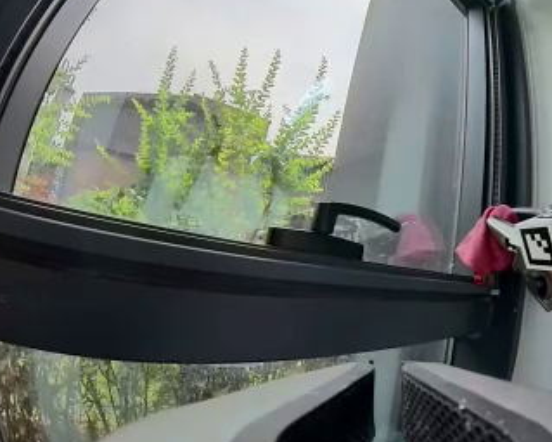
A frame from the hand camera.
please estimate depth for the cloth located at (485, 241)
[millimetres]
338 millimetres.
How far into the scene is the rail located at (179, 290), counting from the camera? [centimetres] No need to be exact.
21 centimetres.
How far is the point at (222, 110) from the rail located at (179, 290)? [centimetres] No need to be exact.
24 centimetres.
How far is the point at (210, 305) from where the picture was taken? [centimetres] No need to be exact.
21 centimetres.
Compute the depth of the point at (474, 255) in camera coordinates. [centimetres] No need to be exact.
35 centimetres.
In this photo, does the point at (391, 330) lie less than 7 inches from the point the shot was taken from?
No.
